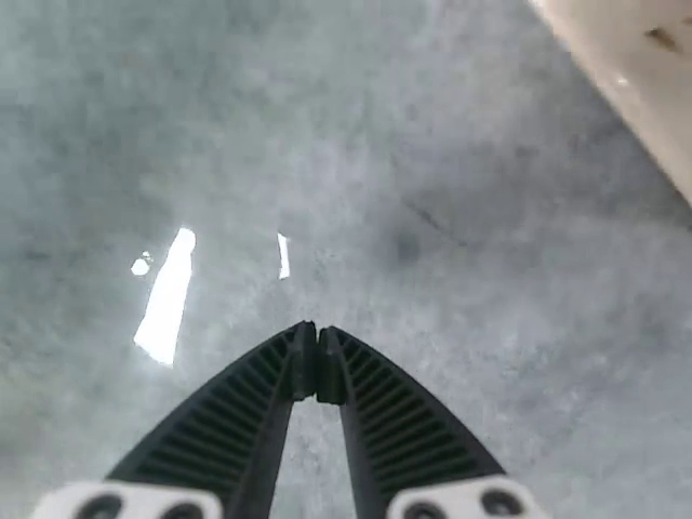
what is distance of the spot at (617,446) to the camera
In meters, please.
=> 0.170 m
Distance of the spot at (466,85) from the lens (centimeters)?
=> 14.5 cm
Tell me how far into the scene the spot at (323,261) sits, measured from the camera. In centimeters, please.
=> 15.8 cm
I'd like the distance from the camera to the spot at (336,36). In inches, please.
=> 5.6 in
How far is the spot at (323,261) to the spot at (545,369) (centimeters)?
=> 8.3 cm
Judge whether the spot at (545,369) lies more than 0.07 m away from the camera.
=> yes
